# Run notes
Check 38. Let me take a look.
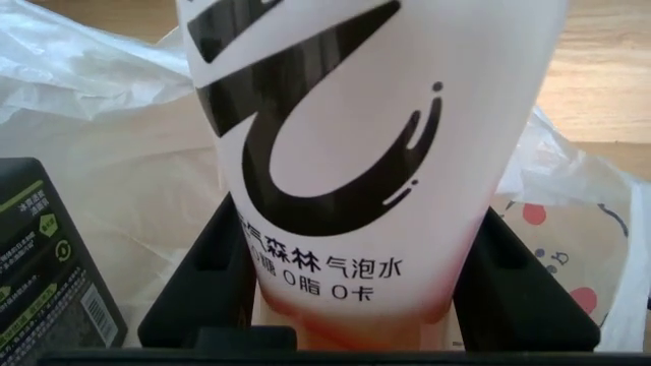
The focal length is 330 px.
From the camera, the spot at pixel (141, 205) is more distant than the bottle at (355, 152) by sixteen centimetres.
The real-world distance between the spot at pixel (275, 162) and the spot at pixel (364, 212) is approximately two centimetres.
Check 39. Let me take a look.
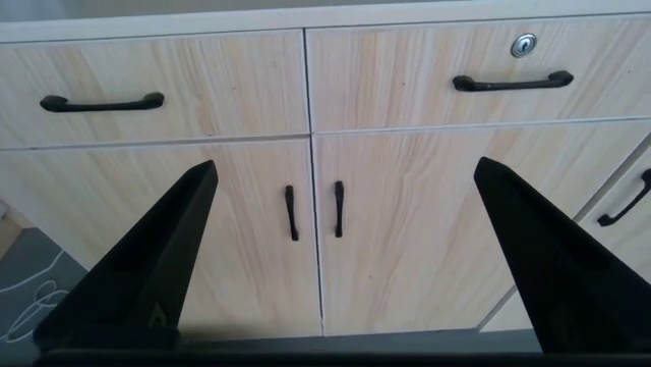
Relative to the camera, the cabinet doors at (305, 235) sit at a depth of sixty-three centimetres.
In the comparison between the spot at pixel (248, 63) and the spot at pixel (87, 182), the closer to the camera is the spot at pixel (248, 63).
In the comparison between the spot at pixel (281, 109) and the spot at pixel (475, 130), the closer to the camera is the spot at pixel (281, 109).
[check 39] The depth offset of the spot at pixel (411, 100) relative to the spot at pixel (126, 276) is thirty-five centimetres.
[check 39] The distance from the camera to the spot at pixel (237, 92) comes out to thirty-eight centimetres.
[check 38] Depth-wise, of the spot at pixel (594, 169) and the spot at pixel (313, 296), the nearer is the spot at pixel (313, 296).
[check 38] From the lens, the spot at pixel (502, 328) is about seven centimetres away.
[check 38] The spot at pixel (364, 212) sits six centimetres from the camera.
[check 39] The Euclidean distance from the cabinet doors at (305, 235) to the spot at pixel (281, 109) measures twenty-nine centimetres.
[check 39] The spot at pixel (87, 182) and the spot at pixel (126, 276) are fifty-one centimetres apart.
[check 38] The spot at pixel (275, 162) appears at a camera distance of six centimetres.
